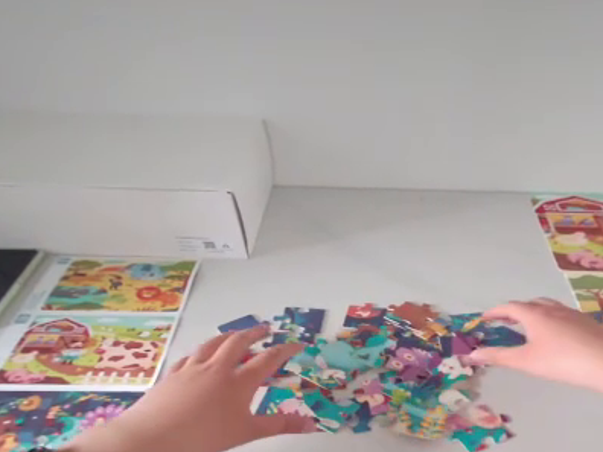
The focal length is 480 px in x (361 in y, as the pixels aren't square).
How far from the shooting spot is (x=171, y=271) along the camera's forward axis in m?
0.617

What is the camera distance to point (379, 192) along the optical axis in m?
0.782

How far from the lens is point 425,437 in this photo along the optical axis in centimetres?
35.8

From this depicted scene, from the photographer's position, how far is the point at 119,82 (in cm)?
83.1

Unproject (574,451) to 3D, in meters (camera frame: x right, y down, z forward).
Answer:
(0.233, 0.247, 0.339)

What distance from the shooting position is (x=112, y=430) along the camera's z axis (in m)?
0.288

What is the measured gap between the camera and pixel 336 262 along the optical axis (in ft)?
2.035

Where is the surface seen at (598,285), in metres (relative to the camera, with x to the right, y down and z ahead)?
(0.364, 0.090, 0.556)

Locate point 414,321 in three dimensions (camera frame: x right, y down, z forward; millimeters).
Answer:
(124, 134, 505)

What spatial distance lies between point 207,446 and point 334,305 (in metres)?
0.269

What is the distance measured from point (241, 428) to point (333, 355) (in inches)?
5.95

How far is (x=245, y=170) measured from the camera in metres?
0.718

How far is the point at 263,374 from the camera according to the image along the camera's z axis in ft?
1.208

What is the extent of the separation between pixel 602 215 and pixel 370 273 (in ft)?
1.271

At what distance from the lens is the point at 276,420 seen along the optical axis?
1.154ft
